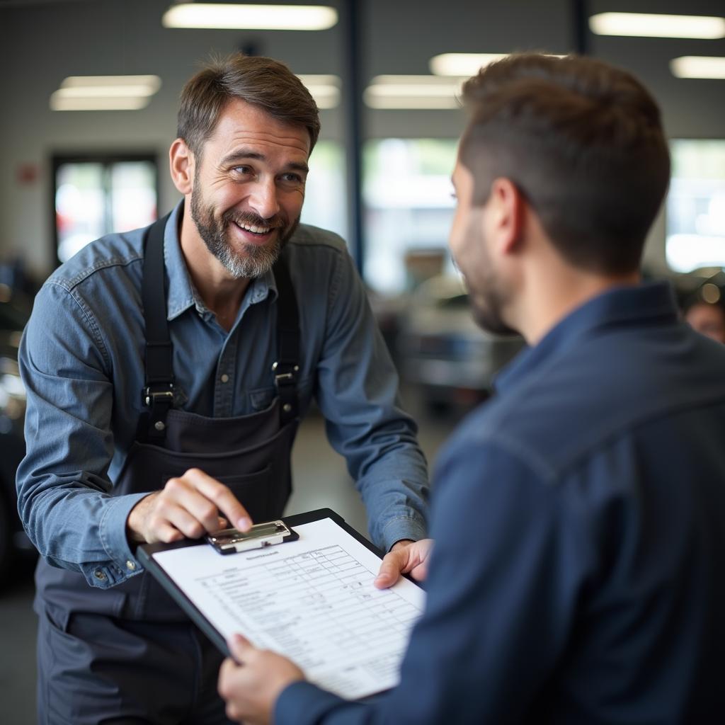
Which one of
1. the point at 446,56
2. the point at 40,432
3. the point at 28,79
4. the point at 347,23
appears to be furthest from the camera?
the point at 28,79

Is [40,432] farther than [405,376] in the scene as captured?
No

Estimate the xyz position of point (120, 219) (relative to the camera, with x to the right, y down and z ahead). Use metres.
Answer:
(-3.92, -2.32, 13.18)

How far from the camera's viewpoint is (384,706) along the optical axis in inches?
33.6

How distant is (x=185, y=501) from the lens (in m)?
1.24

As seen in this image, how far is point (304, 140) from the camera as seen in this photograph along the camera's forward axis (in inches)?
68.5

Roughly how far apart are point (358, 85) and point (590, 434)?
8630mm

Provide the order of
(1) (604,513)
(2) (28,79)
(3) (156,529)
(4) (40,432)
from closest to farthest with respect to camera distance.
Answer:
(1) (604,513), (3) (156,529), (4) (40,432), (2) (28,79)

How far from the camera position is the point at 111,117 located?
12.8 metres

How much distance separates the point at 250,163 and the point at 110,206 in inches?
481

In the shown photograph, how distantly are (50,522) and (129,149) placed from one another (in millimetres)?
12400

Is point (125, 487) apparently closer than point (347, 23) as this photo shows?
Yes

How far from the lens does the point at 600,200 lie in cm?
89

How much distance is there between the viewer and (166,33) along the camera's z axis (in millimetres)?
11961

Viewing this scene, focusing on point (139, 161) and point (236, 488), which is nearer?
point (236, 488)

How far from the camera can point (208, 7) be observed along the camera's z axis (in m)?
9.78

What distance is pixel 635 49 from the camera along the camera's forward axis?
10.0m

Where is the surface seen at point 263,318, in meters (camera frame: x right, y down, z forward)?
(-0.23, -0.10, 1.85)

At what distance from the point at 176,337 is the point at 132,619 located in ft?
1.91

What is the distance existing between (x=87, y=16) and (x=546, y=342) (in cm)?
1296

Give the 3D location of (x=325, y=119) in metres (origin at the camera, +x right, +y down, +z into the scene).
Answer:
(-0.54, -3.55, 11.89)

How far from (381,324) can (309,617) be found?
6.97m

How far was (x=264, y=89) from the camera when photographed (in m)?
1.67
